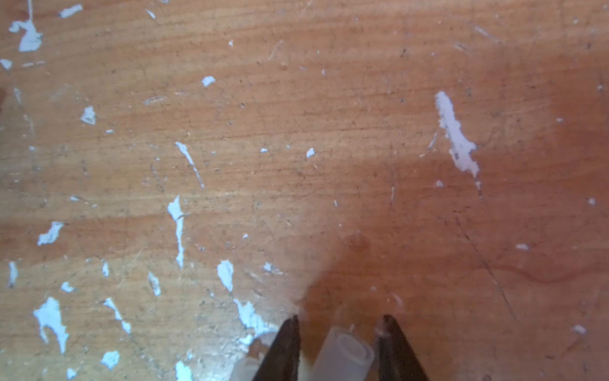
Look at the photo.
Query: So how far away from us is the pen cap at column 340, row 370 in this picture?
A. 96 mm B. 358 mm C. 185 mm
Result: A. 96 mm
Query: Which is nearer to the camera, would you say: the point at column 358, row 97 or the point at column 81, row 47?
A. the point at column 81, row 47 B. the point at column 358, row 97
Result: B. the point at column 358, row 97
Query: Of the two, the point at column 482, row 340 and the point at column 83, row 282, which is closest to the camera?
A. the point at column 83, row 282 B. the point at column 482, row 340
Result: B. the point at column 482, row 340
